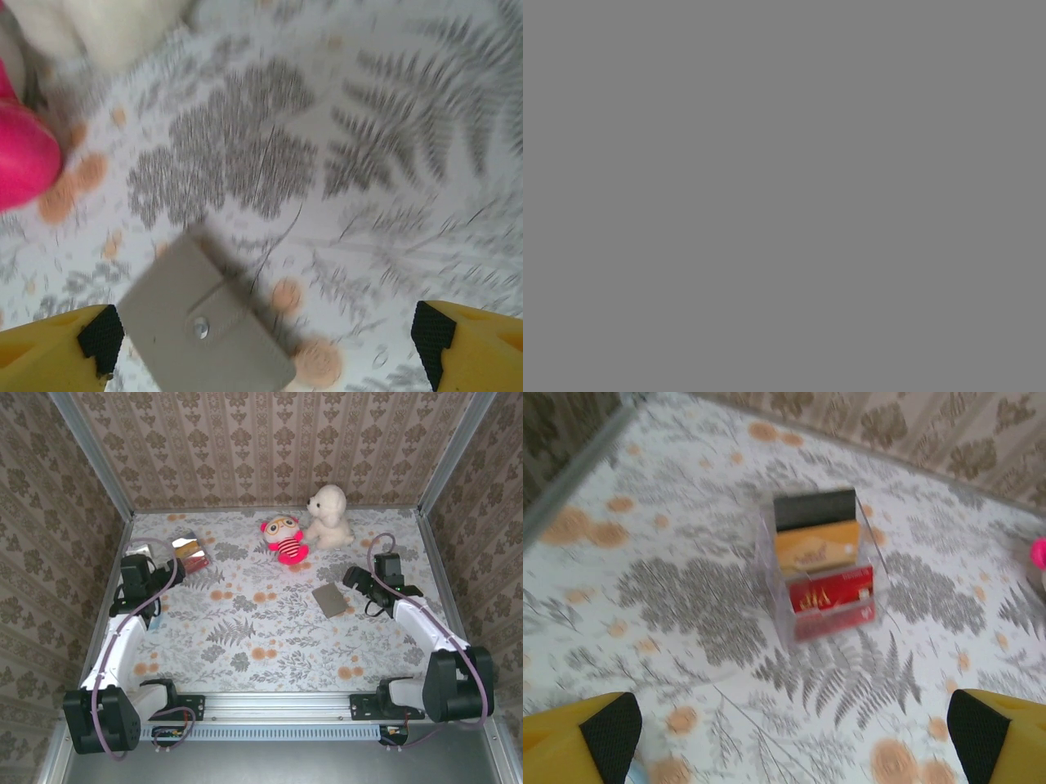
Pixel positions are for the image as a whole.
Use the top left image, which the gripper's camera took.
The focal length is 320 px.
Q: i need the depth for the thin flat grey card holder at pixel (204, 322)
A: 0.184 m
Q: The thin flat grey card holder at pixel (204, 322) — how much sideways and how much up or down to line up?
A: left by 0.035 m, down by 0.073 m
